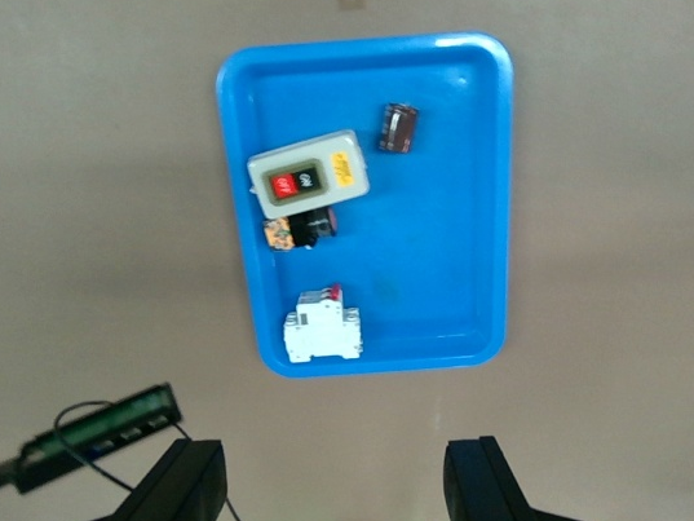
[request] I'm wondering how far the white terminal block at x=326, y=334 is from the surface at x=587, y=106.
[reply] around 0.341m
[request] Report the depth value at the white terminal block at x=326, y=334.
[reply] around 0.519m
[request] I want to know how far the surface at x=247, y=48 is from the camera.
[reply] around 0.446m
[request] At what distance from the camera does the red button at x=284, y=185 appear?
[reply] around 0.453m
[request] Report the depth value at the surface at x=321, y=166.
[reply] around 0.448m
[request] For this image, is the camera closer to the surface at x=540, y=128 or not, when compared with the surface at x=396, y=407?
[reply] yes
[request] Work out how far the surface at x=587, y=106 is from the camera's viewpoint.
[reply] around 0.476m
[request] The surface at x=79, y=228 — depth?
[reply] around 0.528m
